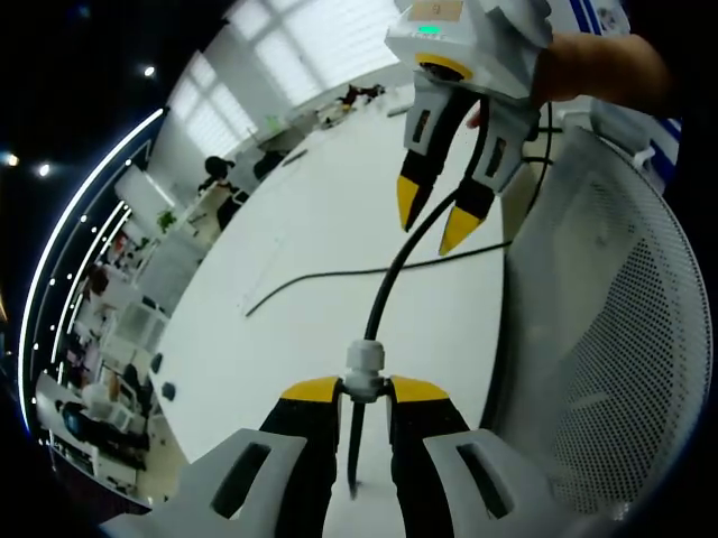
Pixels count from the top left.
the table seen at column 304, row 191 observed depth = 810 mm
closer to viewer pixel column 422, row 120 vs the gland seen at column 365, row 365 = the gland seen at column 365, row 365
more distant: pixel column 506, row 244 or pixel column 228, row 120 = pixel column 228, row 120
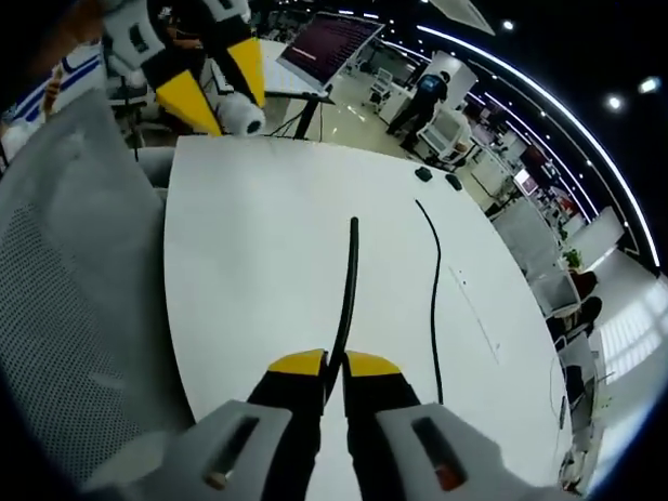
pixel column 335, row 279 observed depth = 350 mm
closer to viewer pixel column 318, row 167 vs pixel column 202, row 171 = pixel column 202, row 171
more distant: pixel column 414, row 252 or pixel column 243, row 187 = pixel column 414, row 252
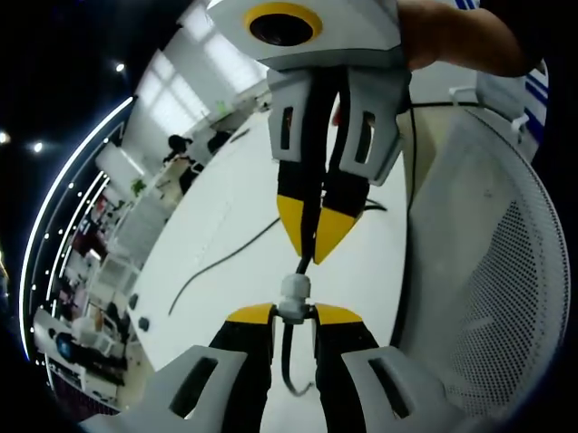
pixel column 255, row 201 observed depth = 610 mm
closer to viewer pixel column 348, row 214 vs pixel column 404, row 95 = pixel column 404, row 95
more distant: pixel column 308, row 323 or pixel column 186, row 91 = pixel column 186, row 91
